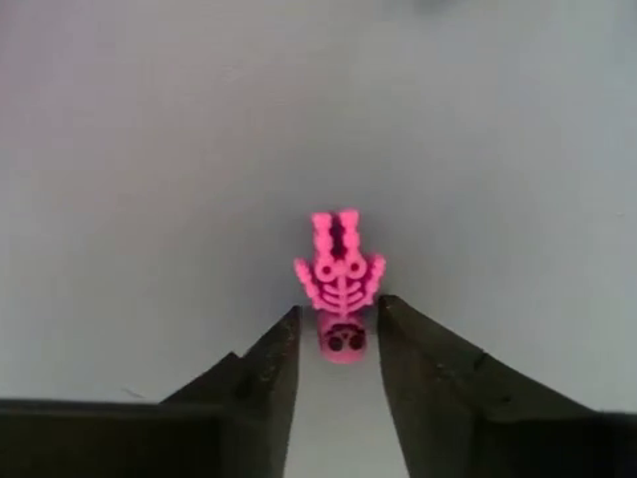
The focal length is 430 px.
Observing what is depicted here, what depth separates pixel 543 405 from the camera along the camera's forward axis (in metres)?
0.059

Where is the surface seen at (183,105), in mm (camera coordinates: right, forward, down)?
(-30, 94, -30)

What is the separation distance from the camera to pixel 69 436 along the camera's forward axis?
3.4cm

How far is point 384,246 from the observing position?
0.342ft

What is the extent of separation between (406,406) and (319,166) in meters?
0.054

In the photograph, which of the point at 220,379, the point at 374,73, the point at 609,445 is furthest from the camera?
the point at 374,73

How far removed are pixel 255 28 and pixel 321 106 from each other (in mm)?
22

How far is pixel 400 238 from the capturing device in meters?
0.104

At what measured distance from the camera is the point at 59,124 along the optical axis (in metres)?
0.092

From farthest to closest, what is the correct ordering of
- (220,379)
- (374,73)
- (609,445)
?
(374,73) → (220,379) → (609,445)

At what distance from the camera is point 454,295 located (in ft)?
0.356

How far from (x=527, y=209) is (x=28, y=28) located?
0.119m

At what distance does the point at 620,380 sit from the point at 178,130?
0.422ft

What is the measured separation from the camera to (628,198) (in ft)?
0.348

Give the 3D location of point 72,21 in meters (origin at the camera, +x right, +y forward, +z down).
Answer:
(-0.053, 0.088, -0.046)

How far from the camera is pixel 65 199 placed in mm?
96

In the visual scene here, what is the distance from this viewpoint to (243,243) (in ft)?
0.333

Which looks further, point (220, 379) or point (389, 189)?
point (389, 189)

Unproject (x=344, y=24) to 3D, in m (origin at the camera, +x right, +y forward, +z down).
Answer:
(0.005, 0.093, -0.046)

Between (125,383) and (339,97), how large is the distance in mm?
88

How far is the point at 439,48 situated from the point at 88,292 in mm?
99

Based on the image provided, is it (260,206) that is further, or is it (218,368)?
(260,206)
